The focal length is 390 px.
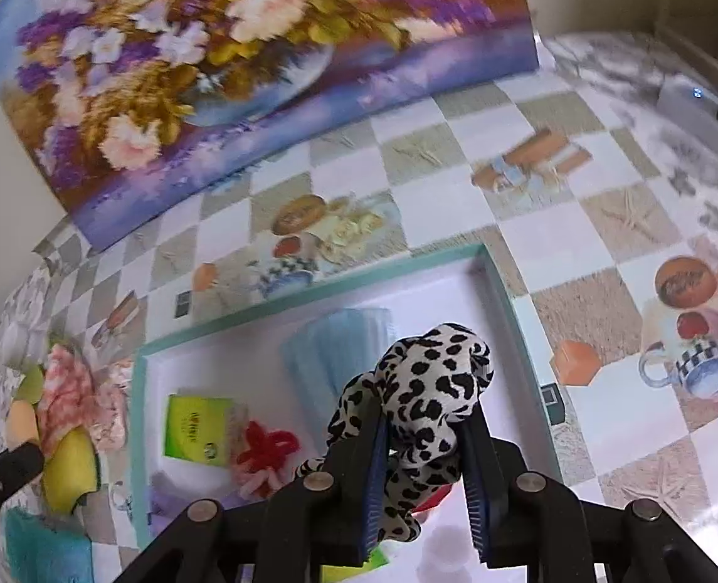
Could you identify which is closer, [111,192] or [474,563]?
[474,563]

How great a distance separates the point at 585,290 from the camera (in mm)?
218

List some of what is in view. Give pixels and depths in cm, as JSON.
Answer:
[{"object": "floral painting", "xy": [262, 35], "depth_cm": 30.1}]

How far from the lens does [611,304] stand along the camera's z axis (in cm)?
20.7

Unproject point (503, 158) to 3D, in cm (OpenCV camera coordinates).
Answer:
(11.5, -11.1, 28.5)

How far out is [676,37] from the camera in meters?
0.294

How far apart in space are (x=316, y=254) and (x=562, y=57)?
348mm

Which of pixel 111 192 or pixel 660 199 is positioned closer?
pixel 660 199

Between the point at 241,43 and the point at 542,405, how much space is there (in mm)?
387

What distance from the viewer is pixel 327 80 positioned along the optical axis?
0.339m

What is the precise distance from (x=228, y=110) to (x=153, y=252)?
0.174 meters

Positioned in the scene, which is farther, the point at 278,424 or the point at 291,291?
the point at 291,291

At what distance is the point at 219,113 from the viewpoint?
35.2 cm

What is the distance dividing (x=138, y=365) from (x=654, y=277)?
0.404m

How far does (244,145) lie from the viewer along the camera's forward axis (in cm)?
38.0

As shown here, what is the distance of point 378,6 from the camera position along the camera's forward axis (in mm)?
288

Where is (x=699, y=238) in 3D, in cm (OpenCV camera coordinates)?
(24.6, -4.3, 19.9)

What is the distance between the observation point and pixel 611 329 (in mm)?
201
